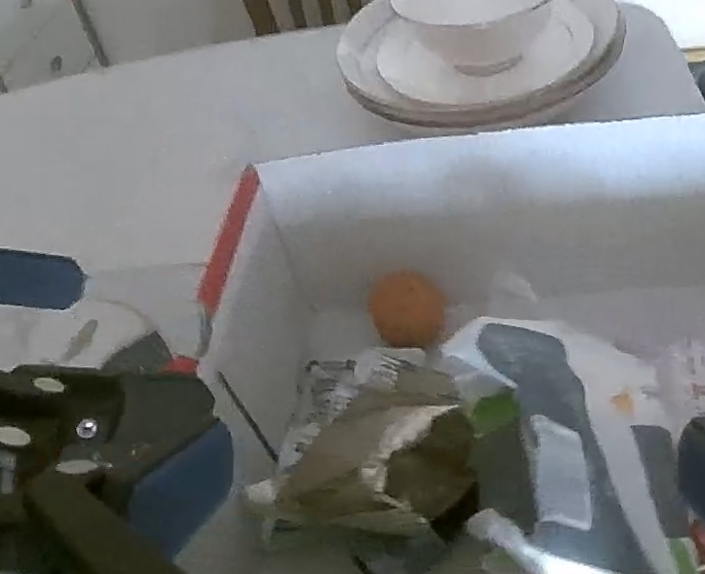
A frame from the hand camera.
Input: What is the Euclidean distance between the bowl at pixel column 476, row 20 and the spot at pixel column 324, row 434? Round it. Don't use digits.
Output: Thirty-one centimetres.
